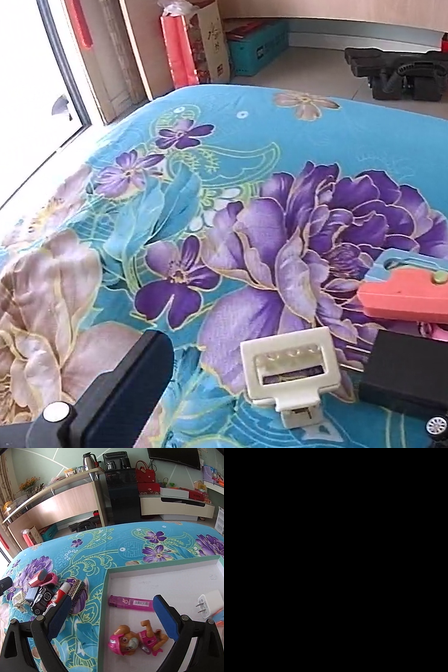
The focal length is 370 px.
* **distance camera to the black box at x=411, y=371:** 0.163 metres
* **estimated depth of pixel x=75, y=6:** 1.113 metres
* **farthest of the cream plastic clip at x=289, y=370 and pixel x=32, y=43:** Pixel x=32, y=43
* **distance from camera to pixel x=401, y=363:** 0.168 metres
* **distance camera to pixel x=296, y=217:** 0.287 metres
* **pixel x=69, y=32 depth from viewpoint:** 1.207 metres
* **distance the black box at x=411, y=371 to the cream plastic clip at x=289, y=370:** 0.065 metres
